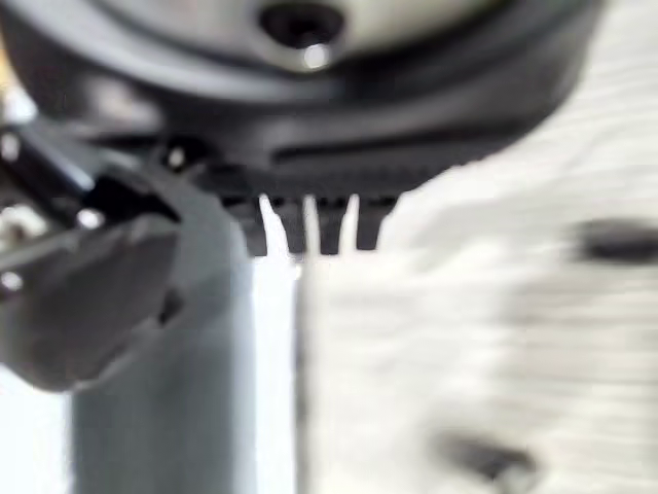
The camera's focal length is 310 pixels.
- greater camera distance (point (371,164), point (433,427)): point (433,427)
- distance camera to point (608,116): 49.4 cm
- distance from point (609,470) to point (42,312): 76.9 cm
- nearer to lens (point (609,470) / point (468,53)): point (468,53)
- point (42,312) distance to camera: 8.7 cm
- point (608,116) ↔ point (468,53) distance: 66.1 cm
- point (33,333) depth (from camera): 8.9 cm
